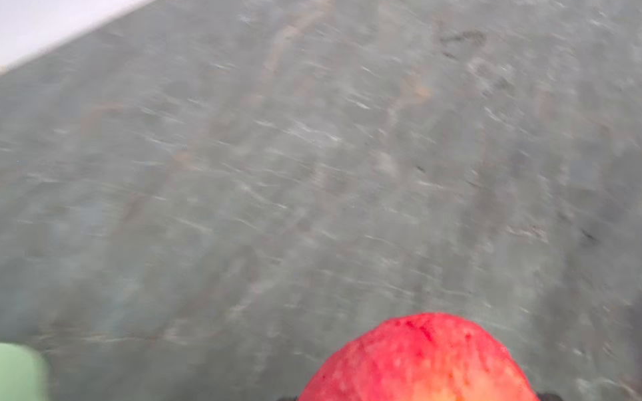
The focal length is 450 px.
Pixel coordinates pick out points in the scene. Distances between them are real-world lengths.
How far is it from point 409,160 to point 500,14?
19.9cm

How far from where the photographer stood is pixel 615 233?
0.25m

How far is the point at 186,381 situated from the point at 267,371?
39 mm

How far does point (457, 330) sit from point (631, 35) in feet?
1.33

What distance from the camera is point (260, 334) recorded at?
0.25 m

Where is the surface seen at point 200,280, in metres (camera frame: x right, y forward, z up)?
(-0.065, 0.277, -0.042)

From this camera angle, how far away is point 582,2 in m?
0.39

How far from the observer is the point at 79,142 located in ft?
1.20

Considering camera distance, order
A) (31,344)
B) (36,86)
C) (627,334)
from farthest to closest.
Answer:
(36,86) → (31,344) → (627,334)

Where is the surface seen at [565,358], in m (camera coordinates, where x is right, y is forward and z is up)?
(0.124, 0.212, -0.075)

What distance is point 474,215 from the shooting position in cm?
27.1

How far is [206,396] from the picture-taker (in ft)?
0.78

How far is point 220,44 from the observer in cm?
42.2

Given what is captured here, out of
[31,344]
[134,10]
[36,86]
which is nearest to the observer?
[31,344]

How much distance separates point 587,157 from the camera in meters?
0.28

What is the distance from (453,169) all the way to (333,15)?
214 mm

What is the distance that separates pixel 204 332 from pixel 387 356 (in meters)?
0.20

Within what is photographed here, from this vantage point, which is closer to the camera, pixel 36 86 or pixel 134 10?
pixel 36 86

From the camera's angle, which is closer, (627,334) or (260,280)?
(627,334)

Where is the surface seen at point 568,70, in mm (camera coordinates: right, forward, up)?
(206, 337, 102)

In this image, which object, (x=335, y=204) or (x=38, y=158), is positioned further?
(x=38, y=158)

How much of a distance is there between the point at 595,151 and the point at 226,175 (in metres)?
0.26

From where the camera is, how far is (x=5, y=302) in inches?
11.44
